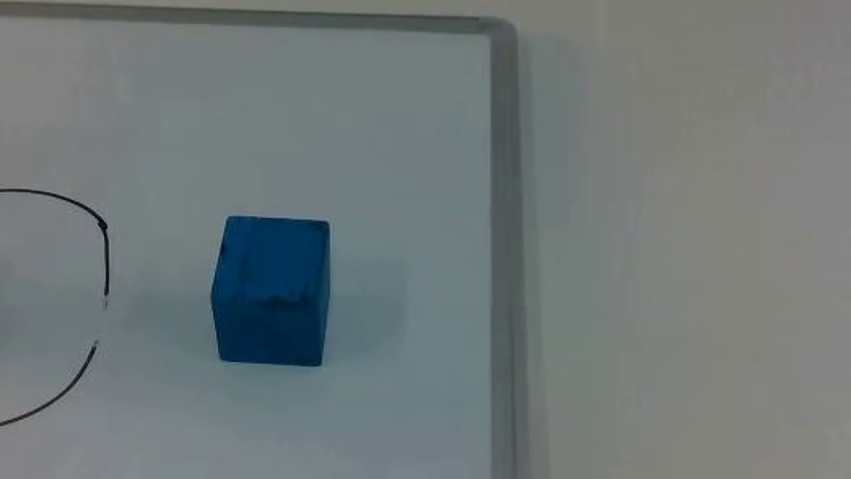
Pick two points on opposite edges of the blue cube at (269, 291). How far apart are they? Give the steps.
Actual size ~ 6.7 cm
Endpoints: (266, 362), (274, 218)
Apparent size = sqrt((274 - 266)**2 + (362 - 218)**2) = 144 px
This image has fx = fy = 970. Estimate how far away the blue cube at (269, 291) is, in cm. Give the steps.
Distance = focal length * actual size / apparent size = 970 * 6.7 / 144 = 45.1 cm
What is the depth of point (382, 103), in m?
0.57
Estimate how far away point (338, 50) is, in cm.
60.6
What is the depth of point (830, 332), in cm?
46.2
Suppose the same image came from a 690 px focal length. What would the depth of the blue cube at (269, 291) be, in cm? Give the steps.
Distance = focal length * actual size / apparent size = 690 * 6.7 / 144 = 32.1 cm
